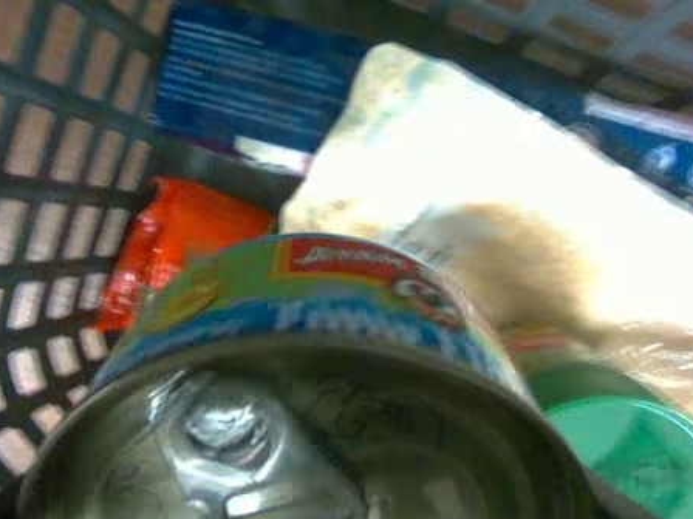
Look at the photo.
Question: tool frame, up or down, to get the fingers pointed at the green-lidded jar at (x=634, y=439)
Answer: down

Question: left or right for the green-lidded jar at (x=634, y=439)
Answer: right

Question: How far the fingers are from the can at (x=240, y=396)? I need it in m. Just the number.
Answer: 0.027

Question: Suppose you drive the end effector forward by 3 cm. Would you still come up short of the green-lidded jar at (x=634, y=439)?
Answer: Yes.

